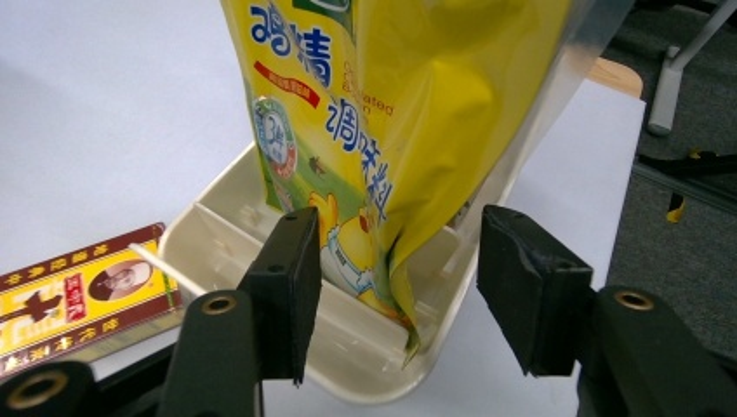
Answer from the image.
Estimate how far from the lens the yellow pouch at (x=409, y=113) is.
roughly 3.9 inches
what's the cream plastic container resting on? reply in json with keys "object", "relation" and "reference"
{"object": "cream plastic container", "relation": "on", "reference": "white table"}
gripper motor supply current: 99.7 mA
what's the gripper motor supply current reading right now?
99.7 mA
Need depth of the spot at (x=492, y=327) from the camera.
roughly 9.2 inches
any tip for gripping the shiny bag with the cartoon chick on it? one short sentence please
grip it gently but firmly since the soft plastic can crumple or slip.
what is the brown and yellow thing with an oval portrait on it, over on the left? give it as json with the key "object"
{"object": "small cardboard box"}
